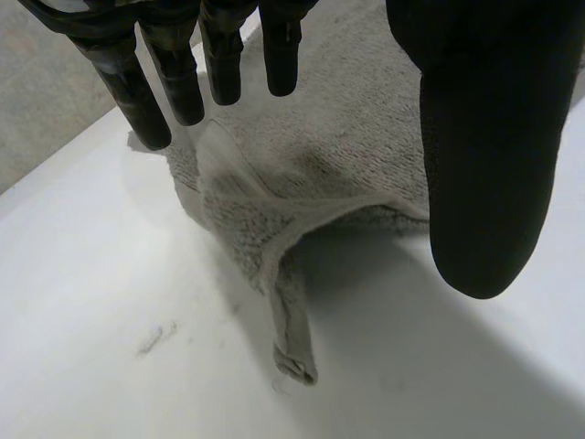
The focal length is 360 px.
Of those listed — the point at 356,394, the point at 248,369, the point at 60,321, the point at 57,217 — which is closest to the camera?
the point at 356,394

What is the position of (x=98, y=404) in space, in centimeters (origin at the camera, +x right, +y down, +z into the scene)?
(-10.2, 9.5, 18.5)

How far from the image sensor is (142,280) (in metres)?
0.240

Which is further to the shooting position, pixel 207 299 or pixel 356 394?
pixel 207 299

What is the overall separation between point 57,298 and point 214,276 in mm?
161

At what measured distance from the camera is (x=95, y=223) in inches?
13.37

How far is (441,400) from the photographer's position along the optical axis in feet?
0.392

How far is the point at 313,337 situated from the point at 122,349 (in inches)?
4.72

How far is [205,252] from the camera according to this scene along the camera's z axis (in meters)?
0.227

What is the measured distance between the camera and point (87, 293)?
0.263 meters

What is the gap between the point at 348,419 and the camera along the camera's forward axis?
12.8 cm

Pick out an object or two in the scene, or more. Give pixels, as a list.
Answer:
- towel (291,274)

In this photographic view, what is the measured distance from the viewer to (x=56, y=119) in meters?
0.608

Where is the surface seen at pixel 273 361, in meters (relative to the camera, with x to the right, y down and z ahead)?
(-0.009, 0.061, 0.156)

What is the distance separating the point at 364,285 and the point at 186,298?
106mm

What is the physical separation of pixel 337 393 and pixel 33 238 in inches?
16.01

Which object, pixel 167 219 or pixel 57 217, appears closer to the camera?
pixel 167 219

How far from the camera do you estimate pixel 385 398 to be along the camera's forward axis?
127 millimetres
